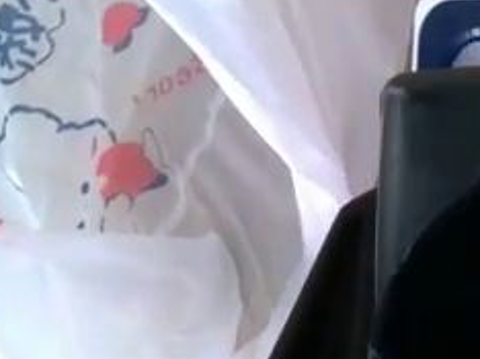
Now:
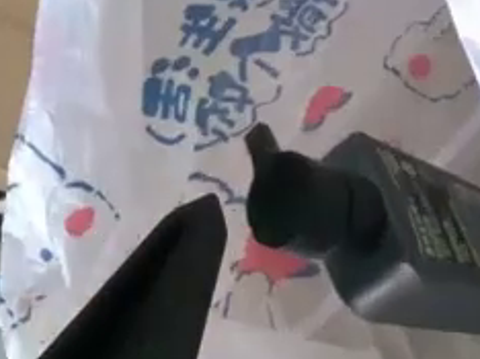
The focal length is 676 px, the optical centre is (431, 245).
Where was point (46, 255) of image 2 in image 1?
out of view
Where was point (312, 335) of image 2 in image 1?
[166, 234]
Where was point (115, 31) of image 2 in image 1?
out of view
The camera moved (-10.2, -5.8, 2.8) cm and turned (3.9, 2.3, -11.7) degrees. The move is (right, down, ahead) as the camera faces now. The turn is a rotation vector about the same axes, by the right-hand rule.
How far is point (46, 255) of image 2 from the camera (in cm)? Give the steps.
In image 1: out of view, so can't triangulate
Estimated depth ≈ 24.3 cm
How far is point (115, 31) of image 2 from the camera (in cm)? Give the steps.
In image 1: out of view, so can't triangulate
Estimated depth ≈ 22.6 cm
